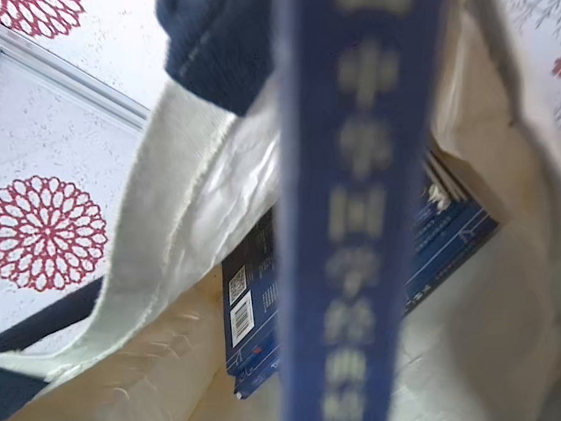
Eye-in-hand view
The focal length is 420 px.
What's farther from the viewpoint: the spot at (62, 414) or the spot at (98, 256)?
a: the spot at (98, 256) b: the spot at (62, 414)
a
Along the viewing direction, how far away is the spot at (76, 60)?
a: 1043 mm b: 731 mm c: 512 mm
b
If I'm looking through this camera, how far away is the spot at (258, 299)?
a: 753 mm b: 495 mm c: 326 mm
c
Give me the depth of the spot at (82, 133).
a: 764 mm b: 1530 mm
a
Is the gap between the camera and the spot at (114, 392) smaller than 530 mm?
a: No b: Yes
b
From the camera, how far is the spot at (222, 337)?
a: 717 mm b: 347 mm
b
